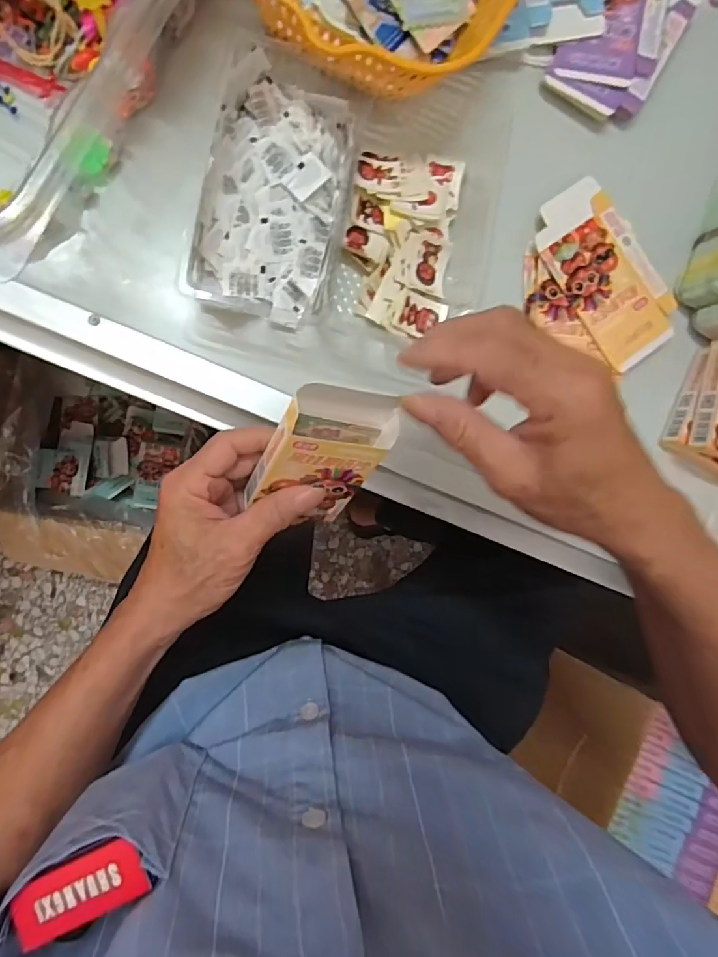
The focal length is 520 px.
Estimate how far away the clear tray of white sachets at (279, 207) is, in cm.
37.3
